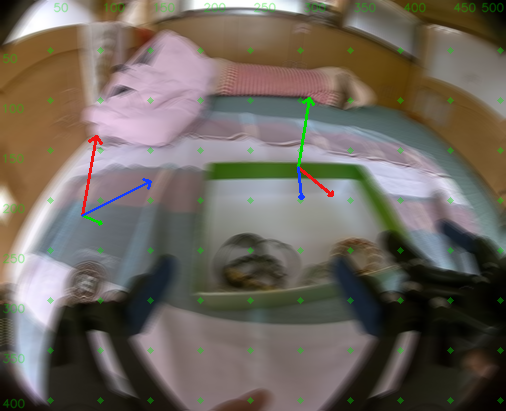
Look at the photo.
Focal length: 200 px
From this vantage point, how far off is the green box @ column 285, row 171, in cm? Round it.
~32 centimetres
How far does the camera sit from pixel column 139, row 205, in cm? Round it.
~33 centimetres
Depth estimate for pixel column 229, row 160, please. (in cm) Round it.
~43 centimetres
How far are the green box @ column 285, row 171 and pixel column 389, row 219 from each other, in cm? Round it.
~19 centimetres
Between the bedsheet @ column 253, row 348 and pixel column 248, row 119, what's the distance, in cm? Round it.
~61 centimetres
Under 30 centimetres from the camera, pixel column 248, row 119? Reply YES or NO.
NO
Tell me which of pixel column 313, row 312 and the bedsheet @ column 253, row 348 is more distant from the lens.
pixel column 313, row 312
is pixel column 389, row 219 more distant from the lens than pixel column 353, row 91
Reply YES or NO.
NO
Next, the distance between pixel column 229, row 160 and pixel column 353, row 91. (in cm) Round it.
~82 centimetres
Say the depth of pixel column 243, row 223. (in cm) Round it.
~31 centimetres
